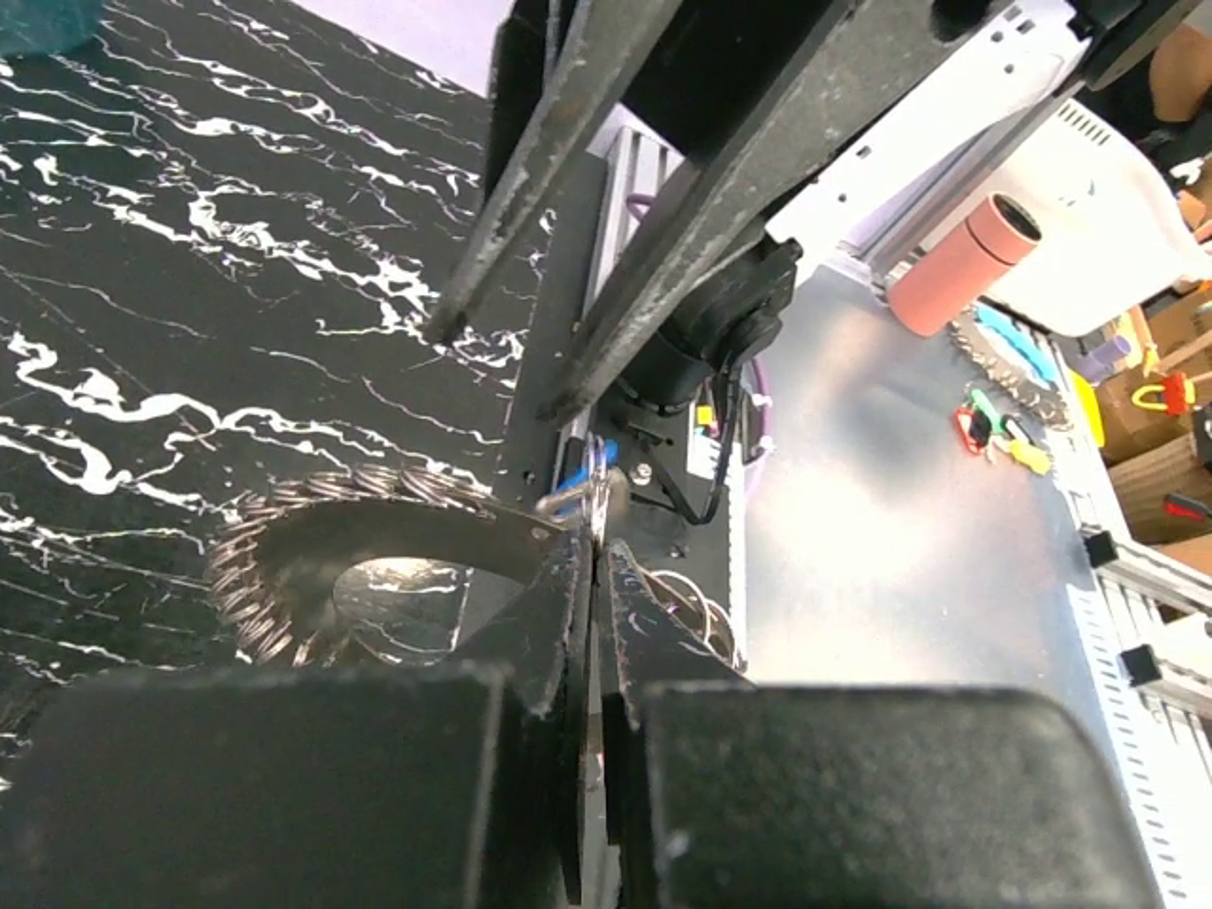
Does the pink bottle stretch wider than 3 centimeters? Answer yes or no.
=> Yes
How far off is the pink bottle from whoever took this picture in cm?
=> 65.2 centimeters
